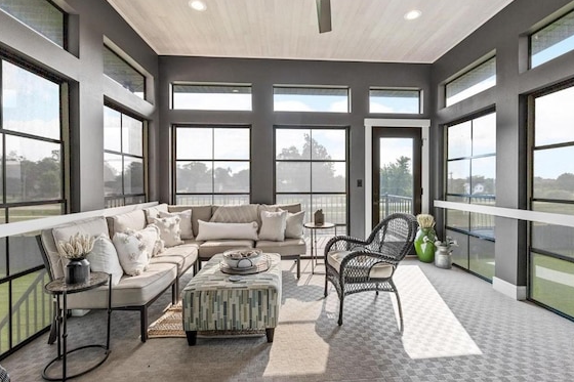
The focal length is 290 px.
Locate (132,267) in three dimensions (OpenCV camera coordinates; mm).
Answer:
(-1328, 662, 2536)

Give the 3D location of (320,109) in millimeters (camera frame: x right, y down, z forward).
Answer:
(536, -1320, 4728)

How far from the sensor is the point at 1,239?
6.94 ft

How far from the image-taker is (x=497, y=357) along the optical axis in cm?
208

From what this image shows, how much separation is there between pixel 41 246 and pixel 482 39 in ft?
16.5

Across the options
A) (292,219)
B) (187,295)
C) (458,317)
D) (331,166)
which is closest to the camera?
(187,295)

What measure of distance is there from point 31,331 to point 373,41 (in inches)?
191

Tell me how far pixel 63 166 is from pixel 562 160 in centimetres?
472

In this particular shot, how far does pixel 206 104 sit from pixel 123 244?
277cm

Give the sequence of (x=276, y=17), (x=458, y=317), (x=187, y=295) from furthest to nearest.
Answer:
1. (x=276, y=17)
2. (x=458, y=317)
3. (x=187, y=295)

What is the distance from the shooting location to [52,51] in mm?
2467

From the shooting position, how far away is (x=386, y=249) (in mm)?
3299

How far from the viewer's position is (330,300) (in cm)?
314

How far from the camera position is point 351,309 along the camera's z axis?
2.92 m

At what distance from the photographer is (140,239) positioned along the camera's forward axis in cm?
273

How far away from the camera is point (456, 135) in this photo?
14.6 feet

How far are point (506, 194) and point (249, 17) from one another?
358 centimetres

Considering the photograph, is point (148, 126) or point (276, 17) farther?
point (148, 126)

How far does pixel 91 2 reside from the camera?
9.59 feet

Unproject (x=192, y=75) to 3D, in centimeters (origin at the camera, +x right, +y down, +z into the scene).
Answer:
(-146, -178, 454)

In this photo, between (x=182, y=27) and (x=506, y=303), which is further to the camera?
(x=182, y=27)

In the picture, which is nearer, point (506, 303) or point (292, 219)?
point (506, 303)

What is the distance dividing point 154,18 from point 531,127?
4410mm
